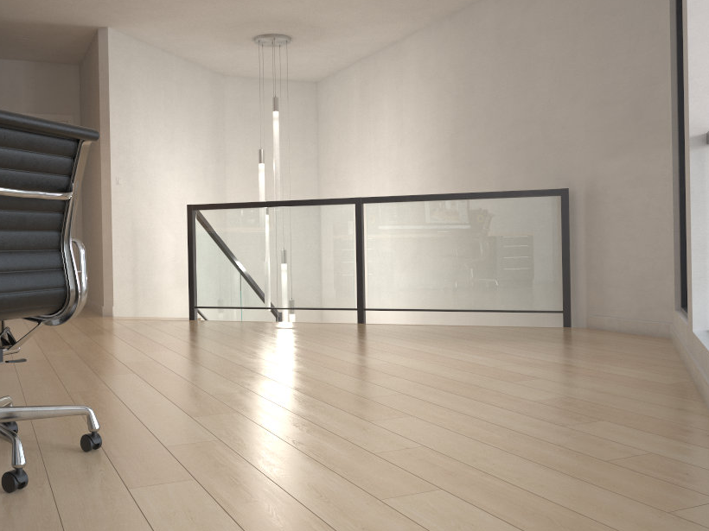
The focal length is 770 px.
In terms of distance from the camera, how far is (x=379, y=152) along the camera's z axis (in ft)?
27.1

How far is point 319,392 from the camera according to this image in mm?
3263

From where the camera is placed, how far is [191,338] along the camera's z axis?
5.23m

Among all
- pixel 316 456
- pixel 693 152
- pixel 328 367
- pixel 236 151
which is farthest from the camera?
pixel 236 151

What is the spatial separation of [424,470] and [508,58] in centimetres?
480

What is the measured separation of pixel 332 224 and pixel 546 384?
3.08 metres

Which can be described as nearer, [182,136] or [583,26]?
[583,26]

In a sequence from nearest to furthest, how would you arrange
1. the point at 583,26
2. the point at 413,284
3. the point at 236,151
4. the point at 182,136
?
the point at 583,26
the point at 413,284
the point at 182,136
the point at 236,151

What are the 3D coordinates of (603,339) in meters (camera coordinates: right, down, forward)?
(1.55, 0.46, 4.89)

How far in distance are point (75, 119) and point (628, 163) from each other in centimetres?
595

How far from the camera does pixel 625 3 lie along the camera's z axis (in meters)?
5.14

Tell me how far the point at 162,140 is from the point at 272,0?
85.8 inches

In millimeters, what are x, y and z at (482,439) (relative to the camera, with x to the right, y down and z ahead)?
(403, 550, 2462)

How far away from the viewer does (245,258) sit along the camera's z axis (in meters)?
6.42

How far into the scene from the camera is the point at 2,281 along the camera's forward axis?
209cm

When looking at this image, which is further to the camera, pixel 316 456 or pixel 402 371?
pixel 402 371

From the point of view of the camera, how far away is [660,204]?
4.94 metres

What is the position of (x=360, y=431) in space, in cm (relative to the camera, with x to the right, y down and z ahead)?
(2, 55, 258)

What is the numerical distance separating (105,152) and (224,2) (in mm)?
1815

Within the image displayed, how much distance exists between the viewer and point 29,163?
2.12 metres

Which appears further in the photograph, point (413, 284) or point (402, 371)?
point (413, 284)

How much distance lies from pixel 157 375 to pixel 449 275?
275 centimetres

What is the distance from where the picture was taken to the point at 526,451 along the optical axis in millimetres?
2317
